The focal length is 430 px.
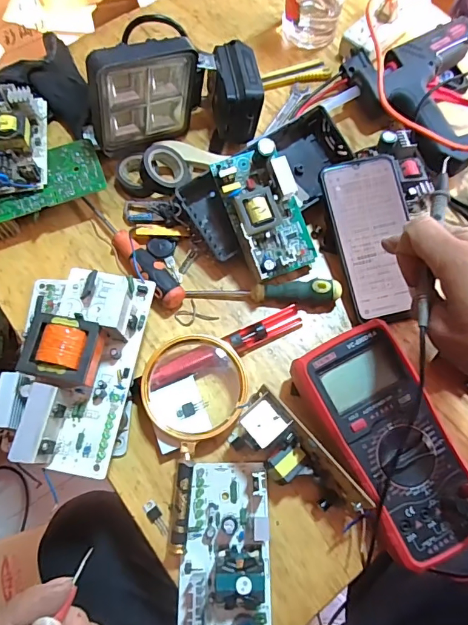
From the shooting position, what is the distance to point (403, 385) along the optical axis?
0.357 m

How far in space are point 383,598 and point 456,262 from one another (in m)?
0.416

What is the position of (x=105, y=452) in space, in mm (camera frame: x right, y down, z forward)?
(-100, 109, 339)

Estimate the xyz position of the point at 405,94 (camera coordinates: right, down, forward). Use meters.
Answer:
(0.186, -0.237, 0.472)

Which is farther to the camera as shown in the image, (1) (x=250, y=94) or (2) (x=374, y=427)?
(1) (x=250, y=94)

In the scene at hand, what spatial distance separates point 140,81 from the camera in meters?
0.429

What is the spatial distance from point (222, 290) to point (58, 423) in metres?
0.194

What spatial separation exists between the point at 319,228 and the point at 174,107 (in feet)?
0.682

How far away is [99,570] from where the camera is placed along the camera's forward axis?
1.443 feet

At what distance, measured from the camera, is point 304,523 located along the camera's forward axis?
36.5cm

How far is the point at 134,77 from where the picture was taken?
1.399ft

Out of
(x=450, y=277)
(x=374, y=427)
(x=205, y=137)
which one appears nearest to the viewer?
(x=450, y=277)

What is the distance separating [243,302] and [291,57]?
339mm

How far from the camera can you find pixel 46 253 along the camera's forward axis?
455 millimetres

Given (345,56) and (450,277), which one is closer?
(450,277)

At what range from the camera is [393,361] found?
0.364m

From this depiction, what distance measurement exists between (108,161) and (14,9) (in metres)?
0.872

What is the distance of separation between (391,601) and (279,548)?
0.748 feet

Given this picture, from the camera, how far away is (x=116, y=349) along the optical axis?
1.173 feet

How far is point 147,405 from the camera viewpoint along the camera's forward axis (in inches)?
14.61

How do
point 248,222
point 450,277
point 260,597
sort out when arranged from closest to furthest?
point 450,277
point 260,597
point 248,222

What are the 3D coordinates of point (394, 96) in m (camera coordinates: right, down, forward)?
(0.177, -0.237, 0.478)

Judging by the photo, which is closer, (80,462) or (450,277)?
(450,277)
